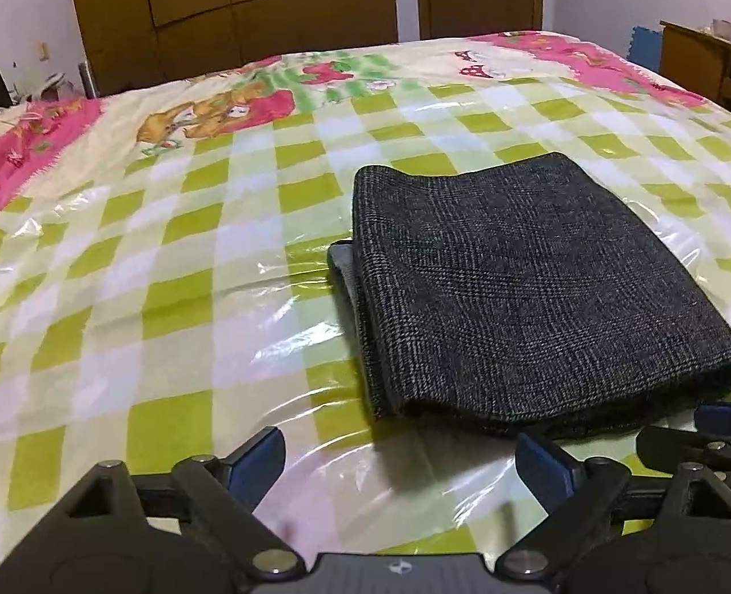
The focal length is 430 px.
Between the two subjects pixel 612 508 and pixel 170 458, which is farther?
pixel 170 458

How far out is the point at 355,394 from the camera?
8.62 inches

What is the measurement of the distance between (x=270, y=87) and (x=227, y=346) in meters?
0.627

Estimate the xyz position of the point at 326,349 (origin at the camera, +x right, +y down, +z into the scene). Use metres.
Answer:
(-0.023, 0.030, 0.242)

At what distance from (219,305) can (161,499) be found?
0.204 meters

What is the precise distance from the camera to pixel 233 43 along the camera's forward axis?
1.859 metres

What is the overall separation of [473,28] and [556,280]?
290.5 centimetres

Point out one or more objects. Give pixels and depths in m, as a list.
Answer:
- dark grey checked pants [528,294]: 0.224 m
- bed [179,305]: 0.280 m

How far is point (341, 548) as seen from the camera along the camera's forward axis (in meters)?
0.159

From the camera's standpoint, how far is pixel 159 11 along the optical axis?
1.643m

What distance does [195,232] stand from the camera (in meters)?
0.349

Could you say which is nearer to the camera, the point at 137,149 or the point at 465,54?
the point at 137,149

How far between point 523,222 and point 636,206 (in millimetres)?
151

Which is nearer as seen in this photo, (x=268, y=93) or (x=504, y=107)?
(x=504, y=107)

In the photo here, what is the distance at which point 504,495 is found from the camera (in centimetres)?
16.5

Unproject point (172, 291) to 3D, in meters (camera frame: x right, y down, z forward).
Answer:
(-0.143, -0.006, 0.290)

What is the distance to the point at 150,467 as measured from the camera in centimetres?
19.0

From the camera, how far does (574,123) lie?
0.440m
